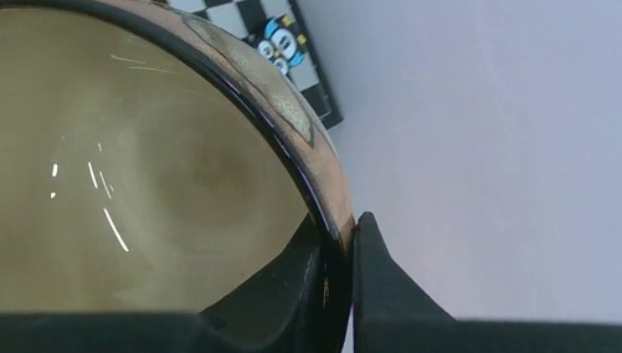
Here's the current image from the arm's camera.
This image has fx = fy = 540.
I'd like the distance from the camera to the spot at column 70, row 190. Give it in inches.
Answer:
Roughly 7.0 in from the viewpoint.
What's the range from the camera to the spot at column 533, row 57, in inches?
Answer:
I'd say 17.7 in.
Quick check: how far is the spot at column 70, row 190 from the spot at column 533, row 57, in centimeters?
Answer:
Roughly 39.9 cm in a straight line.
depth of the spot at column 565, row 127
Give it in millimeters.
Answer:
It's about 438 mm away.
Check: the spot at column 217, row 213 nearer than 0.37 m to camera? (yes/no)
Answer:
Yes
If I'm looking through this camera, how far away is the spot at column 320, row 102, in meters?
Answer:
Close to 0.600 m.
